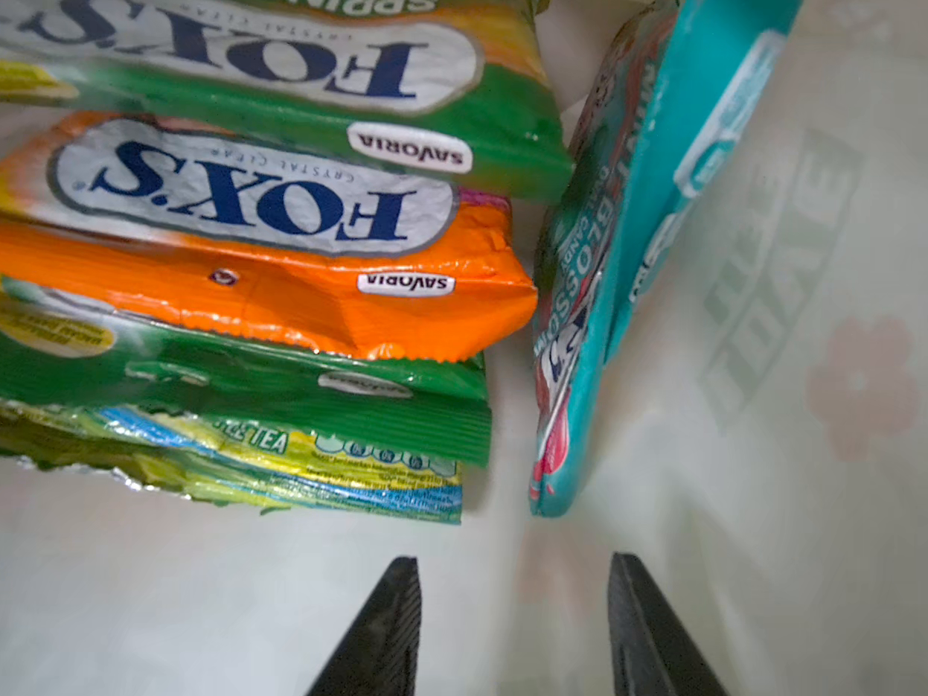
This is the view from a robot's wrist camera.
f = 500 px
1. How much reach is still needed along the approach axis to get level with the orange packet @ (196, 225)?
2.5 in.
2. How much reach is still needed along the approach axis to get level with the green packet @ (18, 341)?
1.9 in.
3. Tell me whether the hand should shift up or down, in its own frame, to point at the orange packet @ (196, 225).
Up.
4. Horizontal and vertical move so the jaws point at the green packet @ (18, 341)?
Left by 4.9 in, then up by 0.8 in.
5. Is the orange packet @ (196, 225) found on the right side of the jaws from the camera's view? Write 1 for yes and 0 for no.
0
